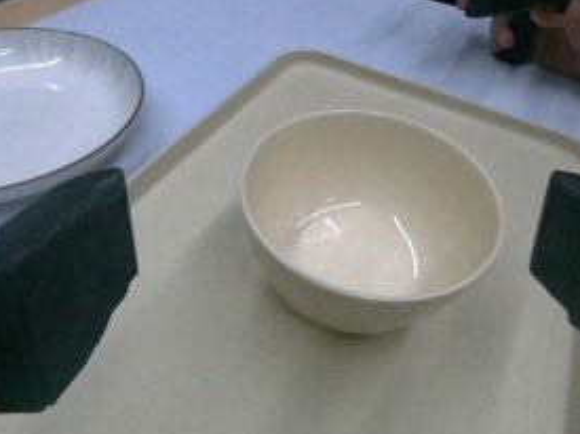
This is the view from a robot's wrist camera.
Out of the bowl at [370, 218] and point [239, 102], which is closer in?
bowl at [370, 218]

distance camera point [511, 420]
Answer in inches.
8.0

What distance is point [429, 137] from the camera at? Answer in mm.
239

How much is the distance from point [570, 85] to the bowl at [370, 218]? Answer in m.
0.286

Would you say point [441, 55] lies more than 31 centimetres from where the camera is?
yes

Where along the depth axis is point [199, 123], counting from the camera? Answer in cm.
31.2

